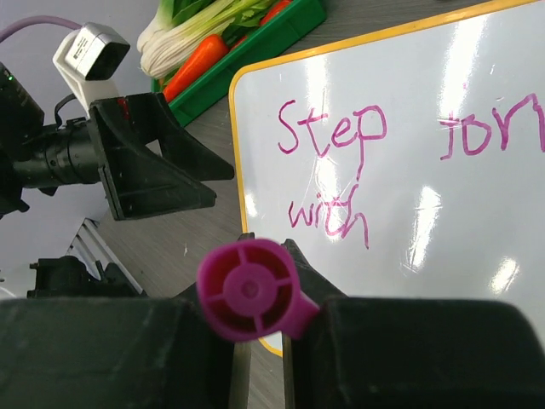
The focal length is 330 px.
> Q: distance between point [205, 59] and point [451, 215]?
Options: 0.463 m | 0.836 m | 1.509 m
0.463 m
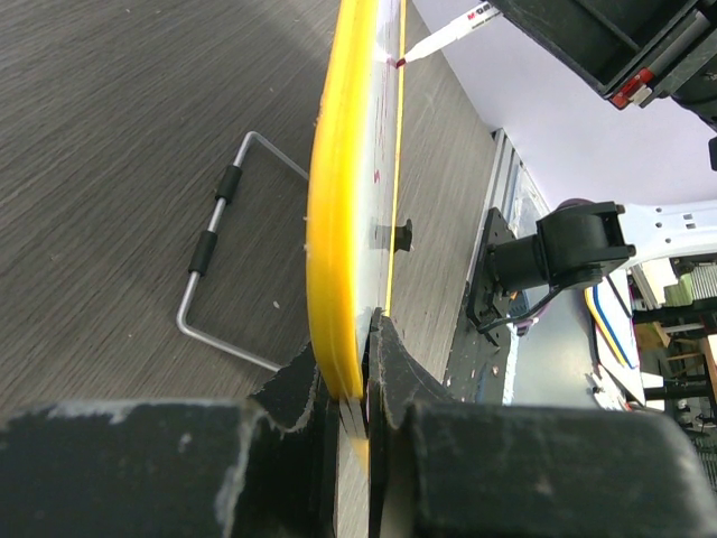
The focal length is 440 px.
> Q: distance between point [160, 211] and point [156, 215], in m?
0.004 m
